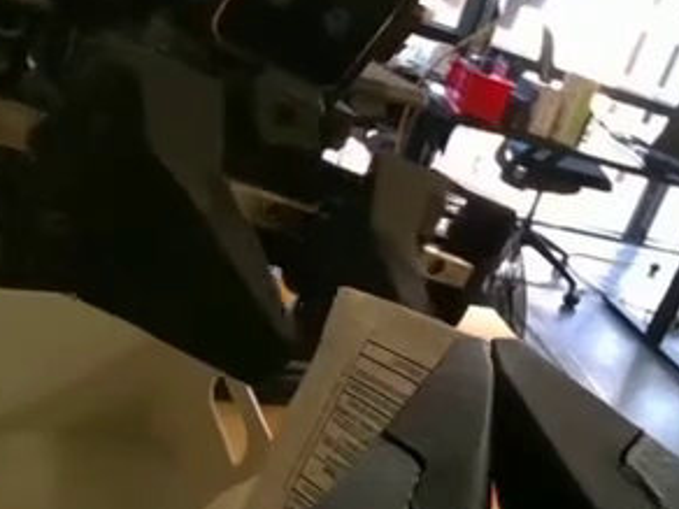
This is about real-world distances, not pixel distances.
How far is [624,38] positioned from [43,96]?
162.56 inches

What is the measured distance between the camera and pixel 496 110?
2374 mm

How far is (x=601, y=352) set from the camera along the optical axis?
306.9 cm

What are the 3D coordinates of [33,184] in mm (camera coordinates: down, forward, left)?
(-15, 173, 66)

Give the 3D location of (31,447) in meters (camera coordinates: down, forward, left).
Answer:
(0.097, 0.398, 0.153)

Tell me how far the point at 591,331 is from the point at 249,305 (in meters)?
3.316

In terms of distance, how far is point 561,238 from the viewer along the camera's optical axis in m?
3.916

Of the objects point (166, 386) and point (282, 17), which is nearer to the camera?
point (282, 17)

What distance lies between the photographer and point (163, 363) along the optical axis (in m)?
0.413

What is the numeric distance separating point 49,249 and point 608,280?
3.803m

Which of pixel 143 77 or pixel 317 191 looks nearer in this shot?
pixel 143 77

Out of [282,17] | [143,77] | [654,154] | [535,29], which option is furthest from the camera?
[535,29]

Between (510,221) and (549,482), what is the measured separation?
19.1 centimetres

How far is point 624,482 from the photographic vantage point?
0.205ft

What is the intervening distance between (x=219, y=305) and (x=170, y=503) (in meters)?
0.276

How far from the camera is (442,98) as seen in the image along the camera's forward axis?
2.406 m

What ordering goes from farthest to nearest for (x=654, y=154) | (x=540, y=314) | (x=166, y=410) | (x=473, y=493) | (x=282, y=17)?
(x=540, y=314)
(x=654, y=154)
(x=166, y=410)
(x=282, y=17)
(x=473, y=493)

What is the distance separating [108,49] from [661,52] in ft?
14.010

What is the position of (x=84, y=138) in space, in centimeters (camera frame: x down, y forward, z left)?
(-2.5, 16.8, 5.4)

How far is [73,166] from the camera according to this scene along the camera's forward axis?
0.170 meters

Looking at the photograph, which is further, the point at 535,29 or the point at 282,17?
the point at 535,29

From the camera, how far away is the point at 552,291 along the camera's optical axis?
3496mm

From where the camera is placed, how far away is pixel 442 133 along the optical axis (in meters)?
2.563
